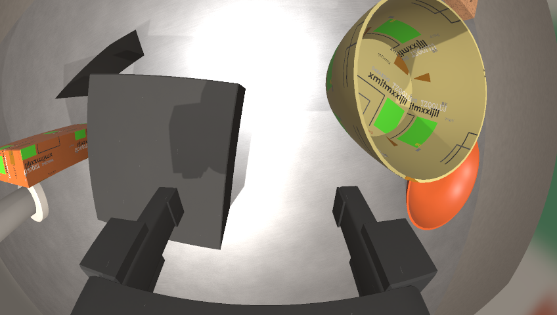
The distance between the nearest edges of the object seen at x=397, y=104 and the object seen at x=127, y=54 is 18.1 centimetres.
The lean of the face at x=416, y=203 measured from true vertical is 56 deg.
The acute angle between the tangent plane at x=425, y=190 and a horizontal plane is 0 deg.
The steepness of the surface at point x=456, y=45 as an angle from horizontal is 86 deg.
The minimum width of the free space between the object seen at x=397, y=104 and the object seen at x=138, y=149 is 6.6 centimetres.
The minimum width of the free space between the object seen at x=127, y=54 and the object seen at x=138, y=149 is 1.7 centimetres.
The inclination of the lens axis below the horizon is 73 deg.
